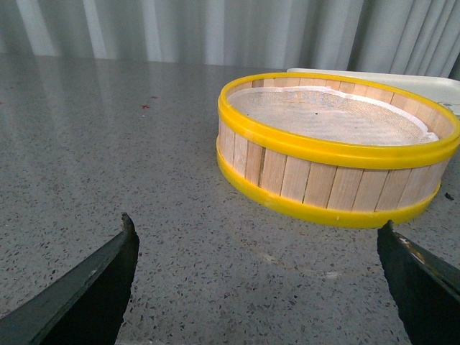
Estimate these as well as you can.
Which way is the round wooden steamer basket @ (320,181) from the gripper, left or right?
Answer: right
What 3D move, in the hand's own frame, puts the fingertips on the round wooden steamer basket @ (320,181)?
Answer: right: 5.6 cm, down: 3.6 cm, forward: 9.7 cm
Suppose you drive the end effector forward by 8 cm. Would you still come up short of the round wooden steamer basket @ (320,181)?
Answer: yes
